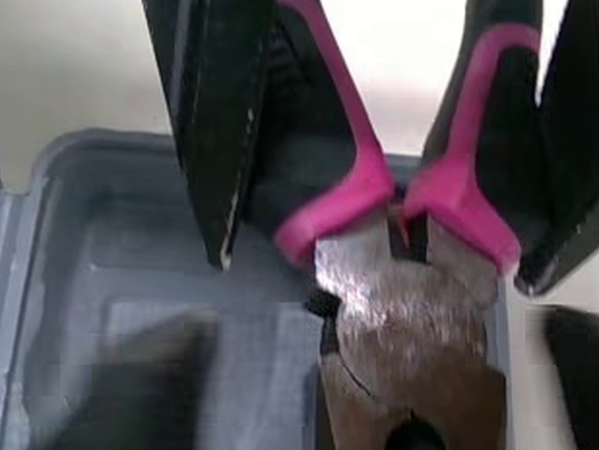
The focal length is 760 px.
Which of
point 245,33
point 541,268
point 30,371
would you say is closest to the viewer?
point 245,33

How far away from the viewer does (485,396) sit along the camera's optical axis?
9.9 cm

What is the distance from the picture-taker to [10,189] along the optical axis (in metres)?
0.200

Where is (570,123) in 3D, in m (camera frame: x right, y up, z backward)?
(0.040, 0.015, -0.111)

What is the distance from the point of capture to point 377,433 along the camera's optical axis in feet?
0.310

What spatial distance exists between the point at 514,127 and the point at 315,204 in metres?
0.034

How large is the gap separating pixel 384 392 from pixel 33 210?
12.1cm

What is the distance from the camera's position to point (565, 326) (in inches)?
4.05

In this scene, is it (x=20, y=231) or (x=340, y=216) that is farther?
(x=20, y=231)

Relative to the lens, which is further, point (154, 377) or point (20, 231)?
point (20, 231)

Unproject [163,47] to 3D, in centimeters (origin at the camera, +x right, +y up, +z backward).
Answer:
(-1.6, 2.1, -9.2)

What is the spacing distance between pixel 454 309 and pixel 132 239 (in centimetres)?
11.2

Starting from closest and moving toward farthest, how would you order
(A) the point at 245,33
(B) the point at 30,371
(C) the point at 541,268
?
(A) the point at 245,33, (C) the point at 541,268, (B) the point at 30,371

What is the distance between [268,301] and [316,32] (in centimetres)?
9.1

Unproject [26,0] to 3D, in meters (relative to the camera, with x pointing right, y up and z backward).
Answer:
(-0.080, 0.065, -0.227)

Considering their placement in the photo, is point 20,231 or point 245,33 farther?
point 20,231

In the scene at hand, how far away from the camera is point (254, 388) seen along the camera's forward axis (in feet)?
0.598

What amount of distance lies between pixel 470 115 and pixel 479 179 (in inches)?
0.43

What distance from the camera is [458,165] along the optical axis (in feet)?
0.359

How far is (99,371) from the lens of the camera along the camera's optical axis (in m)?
0.089

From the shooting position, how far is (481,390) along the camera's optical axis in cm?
9.9

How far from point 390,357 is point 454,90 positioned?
4.5cm

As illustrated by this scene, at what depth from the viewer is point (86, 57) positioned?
0.724ft
